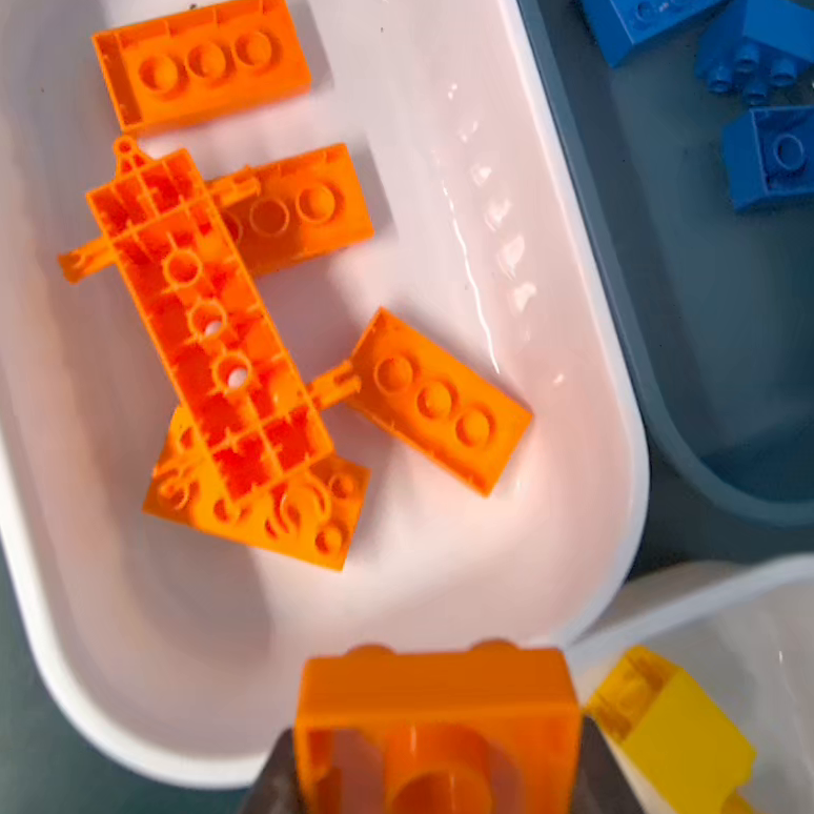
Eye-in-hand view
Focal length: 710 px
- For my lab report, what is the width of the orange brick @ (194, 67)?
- Side to side, the width of the orange brick @ (194, 67) is about 0.036 m.
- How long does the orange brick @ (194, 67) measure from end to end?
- The estimate for the length of the orange brick @ (194, 67) is 0.065 m.
